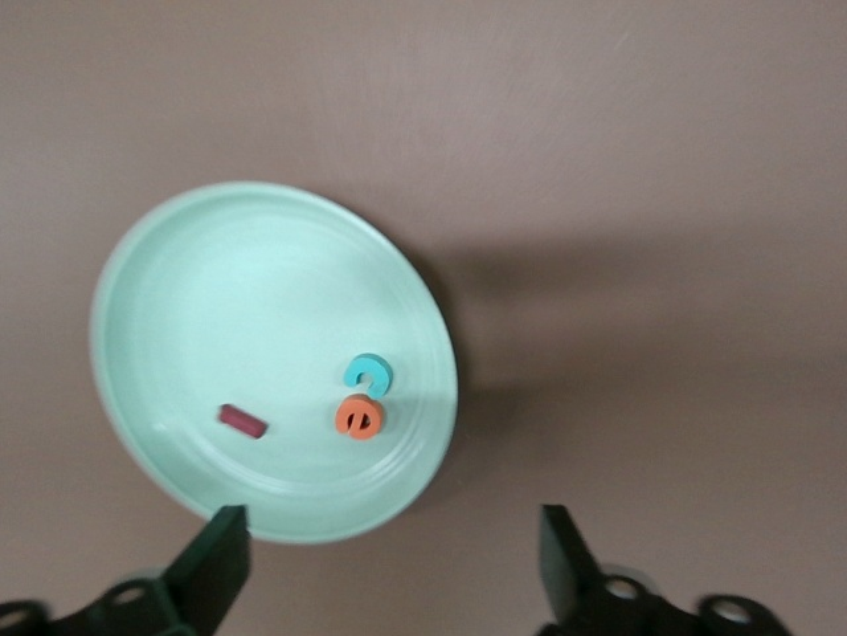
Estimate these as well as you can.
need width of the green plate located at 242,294 Approx. 19.8 centimetres.
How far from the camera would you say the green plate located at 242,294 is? Approx. 27.8 centimetres.
